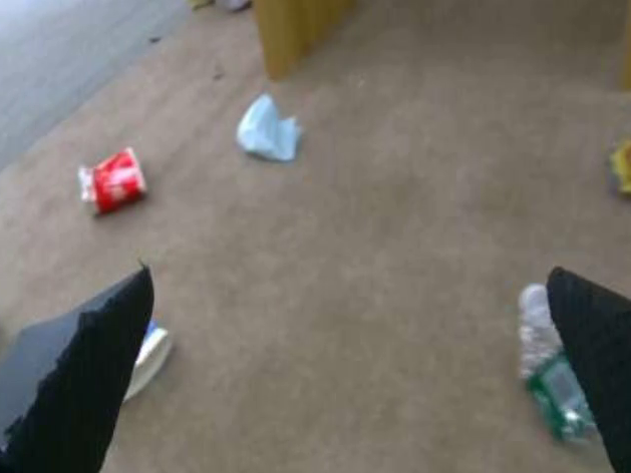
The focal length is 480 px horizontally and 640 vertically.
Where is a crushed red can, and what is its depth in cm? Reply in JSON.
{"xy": [112, 184], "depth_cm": 86.7}
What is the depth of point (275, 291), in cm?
65.6
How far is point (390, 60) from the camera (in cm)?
100.2
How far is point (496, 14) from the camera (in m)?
1.01
